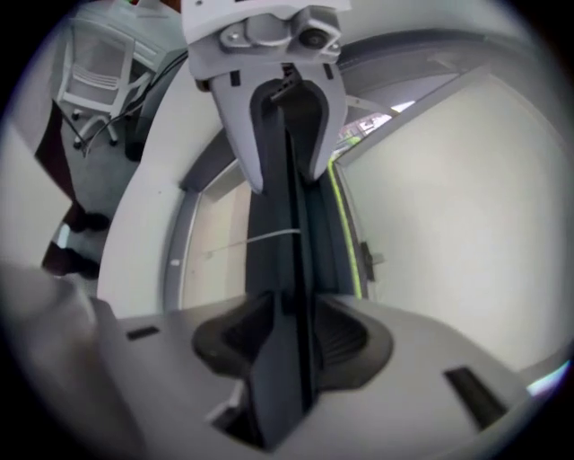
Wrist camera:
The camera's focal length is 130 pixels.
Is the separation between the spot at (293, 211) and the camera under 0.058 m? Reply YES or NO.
NO.

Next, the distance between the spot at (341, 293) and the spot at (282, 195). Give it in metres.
0.115 m.

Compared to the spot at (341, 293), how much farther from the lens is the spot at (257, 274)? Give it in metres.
0.045 m.

